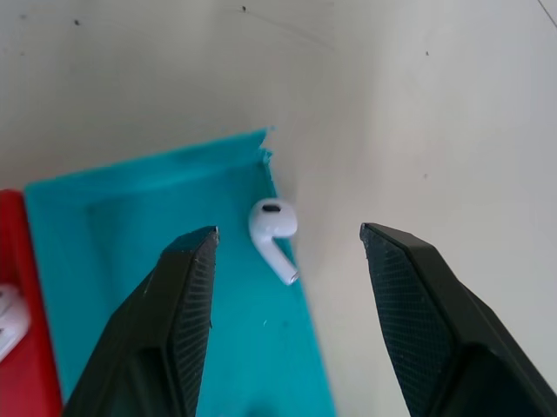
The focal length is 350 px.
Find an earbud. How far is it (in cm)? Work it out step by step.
Pixel: (272, 226)
Endpoints: (272, 198), (273, 270)
Size in the image = sqrt((273 - 272)**2 + (270 - 198)**2) = 72 px
Physical size ~ 2.7 cm
Distance from the camera = focal length * physical size / size in the image = 350 * 2.7 / 72 = 13.1 cm
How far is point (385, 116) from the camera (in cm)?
15.6
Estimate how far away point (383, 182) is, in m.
0.151
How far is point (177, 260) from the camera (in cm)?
7.5
